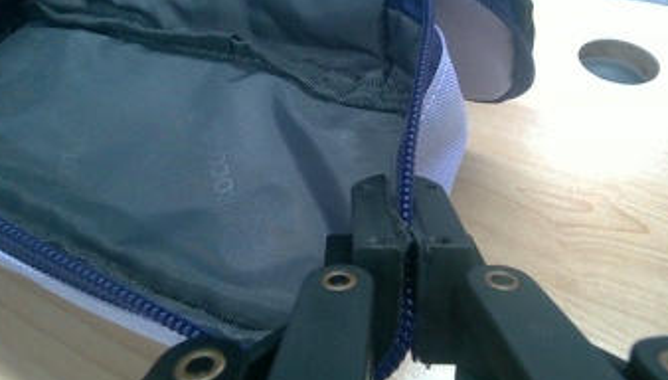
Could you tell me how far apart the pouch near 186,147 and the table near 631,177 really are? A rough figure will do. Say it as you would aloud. twenty-two centimetres
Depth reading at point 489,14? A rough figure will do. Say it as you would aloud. fourteen centimetres
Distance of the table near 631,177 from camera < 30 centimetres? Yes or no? yes
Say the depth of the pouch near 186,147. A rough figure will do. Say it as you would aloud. thirteen centimetres
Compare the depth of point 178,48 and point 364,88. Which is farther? point 178,48
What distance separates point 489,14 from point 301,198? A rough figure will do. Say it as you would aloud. nine centimetres
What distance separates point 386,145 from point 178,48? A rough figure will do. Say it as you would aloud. ten centimetres
